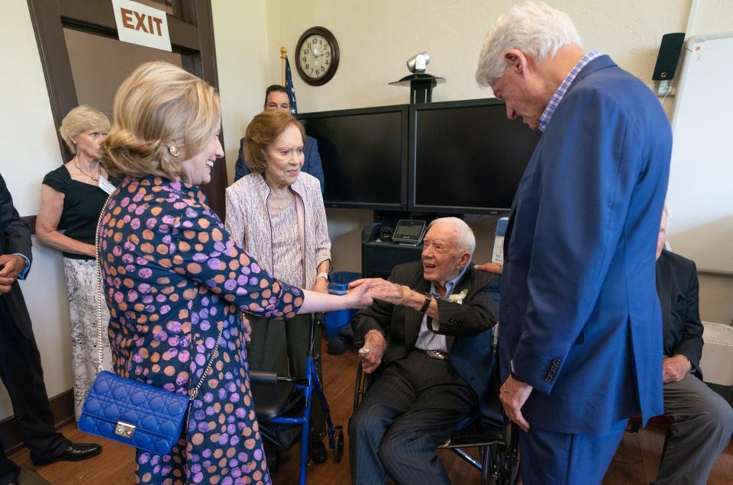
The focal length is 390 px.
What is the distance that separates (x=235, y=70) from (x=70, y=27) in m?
1.21

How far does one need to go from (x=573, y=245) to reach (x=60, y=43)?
9.13 ft

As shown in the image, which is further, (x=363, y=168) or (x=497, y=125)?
(x=363, y=168)

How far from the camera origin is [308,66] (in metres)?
3.44

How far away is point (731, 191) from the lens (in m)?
2.23

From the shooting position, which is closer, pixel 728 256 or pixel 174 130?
pixel 174 130

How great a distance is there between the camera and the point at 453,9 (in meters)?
2.77

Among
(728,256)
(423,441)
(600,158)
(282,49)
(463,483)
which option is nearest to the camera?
(600,158)

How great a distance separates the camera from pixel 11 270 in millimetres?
1690

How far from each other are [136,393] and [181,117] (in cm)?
69

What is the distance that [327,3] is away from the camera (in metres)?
3.21

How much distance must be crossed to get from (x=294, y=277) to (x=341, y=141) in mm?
1571

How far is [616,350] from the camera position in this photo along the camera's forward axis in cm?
88

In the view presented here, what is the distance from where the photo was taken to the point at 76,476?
6.25ft

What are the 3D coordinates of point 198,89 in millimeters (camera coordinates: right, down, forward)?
(-412, -374, 942)

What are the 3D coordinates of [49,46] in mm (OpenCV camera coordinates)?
(-1735, -1075, 2105)

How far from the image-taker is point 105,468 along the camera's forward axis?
1.96 m

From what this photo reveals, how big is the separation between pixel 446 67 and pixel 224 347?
2634 millimetres

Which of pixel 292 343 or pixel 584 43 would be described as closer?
pixel 292 343

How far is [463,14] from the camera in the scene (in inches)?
108

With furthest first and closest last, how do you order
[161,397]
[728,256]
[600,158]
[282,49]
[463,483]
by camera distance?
1. [282,49]
2. [728,256]
3. [463,483]
4. [161,397]
5. [600,158]

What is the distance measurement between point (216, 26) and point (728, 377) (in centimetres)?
408

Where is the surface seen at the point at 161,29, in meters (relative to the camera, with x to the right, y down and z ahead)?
(-1.42, -1.48, 2.66)
